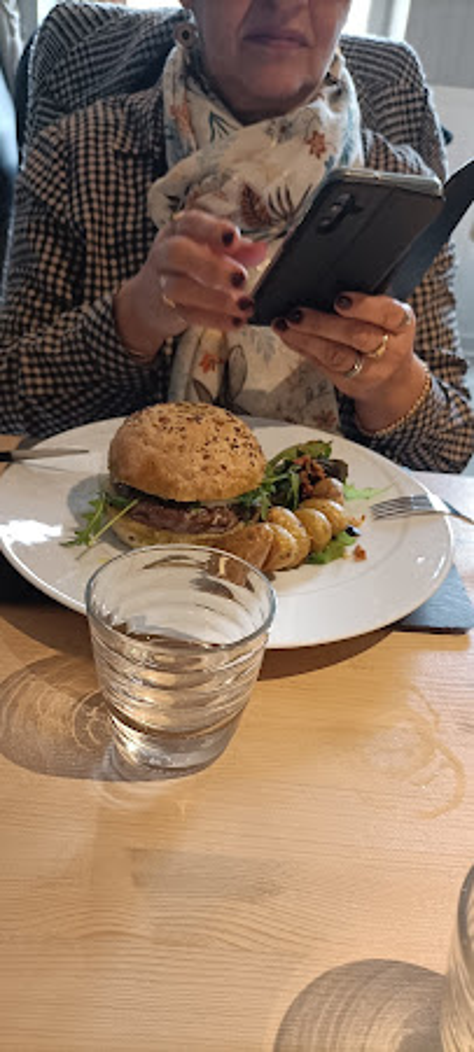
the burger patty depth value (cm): 83.4
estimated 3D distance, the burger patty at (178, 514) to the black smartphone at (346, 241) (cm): 20.9
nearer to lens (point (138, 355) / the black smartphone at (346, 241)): black smartphone at (346, 241)
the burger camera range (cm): 82.0
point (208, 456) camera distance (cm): 82.6
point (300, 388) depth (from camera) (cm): 112.7
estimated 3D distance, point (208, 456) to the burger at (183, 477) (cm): 2.2
